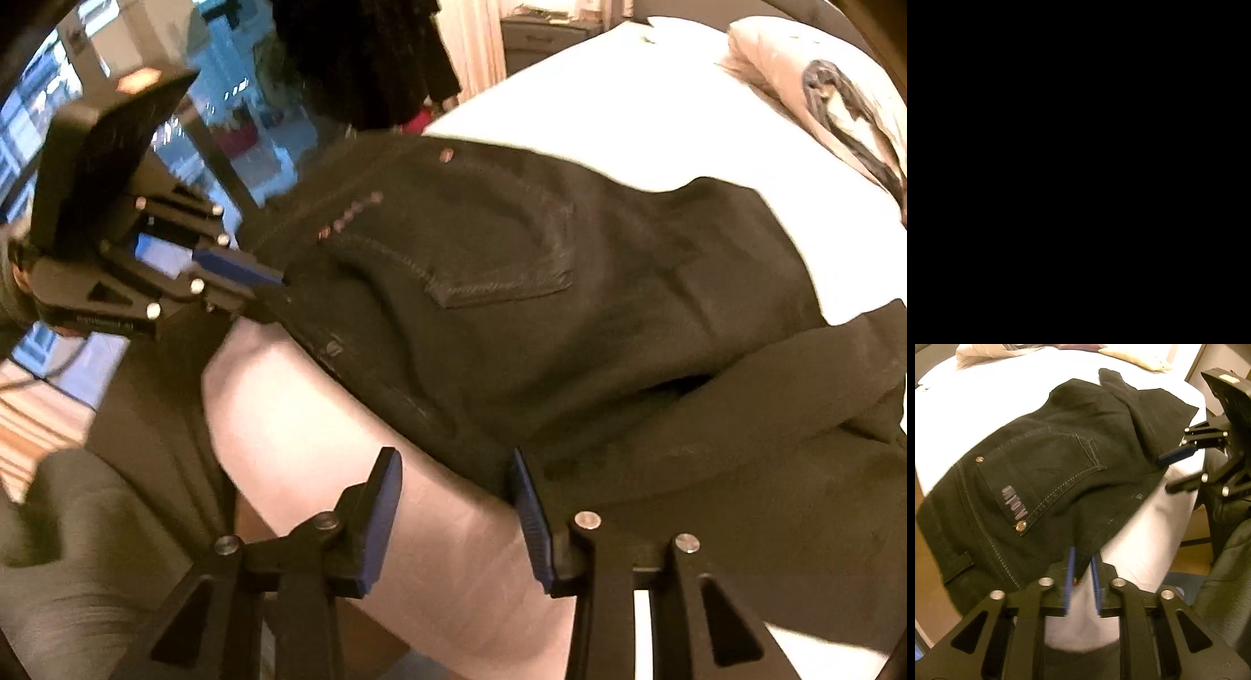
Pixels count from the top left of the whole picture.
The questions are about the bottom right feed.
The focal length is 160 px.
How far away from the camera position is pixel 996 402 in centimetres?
30.9

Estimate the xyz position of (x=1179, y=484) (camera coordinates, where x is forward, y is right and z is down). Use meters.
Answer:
(0.173, 0.121, -0.034)

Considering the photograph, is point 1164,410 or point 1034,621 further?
point 1164,410

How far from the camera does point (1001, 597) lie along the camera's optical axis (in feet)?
0.197

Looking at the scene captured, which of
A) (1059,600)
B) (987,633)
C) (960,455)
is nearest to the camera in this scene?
(987,633)

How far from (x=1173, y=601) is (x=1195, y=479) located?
16.1 centimetres

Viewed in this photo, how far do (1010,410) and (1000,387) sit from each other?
0.216 meters

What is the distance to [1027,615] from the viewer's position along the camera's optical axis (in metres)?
0.051

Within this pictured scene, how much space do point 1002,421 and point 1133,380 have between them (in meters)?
0.583

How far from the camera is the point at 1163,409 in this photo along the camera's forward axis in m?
0.266

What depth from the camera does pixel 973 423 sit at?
27.1 cm

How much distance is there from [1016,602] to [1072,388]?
0.301 meters

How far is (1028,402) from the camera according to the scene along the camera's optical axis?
0.310 metres

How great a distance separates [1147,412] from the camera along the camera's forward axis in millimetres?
251

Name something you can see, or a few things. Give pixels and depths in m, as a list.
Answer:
- white bed (1008,390): 0.341 m

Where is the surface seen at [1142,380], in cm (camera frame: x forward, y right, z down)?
(52.1, 27.3, -60.5)

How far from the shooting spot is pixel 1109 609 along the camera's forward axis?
61 mm

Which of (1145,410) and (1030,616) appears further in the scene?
(1145,410)
